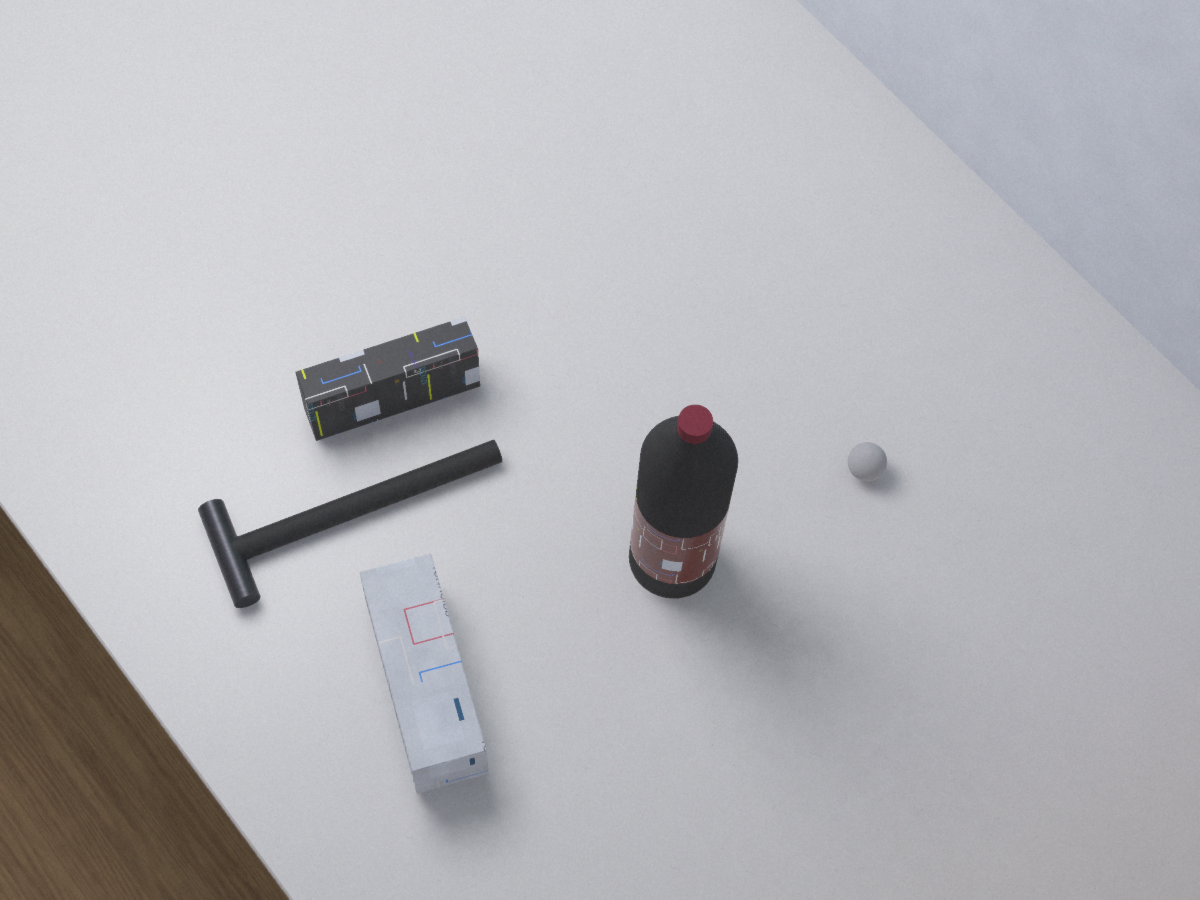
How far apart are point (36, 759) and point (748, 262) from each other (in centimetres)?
129.3

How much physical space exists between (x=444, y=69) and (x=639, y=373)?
0.44 meters

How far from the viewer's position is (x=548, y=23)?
2219 millimetres

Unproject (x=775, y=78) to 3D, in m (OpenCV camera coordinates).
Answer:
(0.198, -0.419, 2.196)

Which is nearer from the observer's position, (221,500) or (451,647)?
(451,647)

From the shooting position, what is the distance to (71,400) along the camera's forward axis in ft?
6.55

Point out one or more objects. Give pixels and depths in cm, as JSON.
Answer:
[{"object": "box", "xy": [389, 378], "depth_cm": 192.7}, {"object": "ball", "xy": [867, 461], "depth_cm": 195.2}]

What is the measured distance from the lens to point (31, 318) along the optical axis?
203.6 cm

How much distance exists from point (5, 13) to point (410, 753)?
1015 mm

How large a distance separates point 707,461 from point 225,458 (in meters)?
0.55

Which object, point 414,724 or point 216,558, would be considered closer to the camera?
point 414,724

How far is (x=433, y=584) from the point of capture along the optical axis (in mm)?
1841

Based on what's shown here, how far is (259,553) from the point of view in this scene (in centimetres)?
191.6

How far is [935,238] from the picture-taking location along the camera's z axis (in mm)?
2112

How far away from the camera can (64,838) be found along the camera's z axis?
2.66m

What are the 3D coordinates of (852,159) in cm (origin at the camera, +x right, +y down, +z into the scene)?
(27.9, -32.1, 215.2)

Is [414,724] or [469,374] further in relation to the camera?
[469,374]

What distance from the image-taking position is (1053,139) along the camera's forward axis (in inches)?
78.42
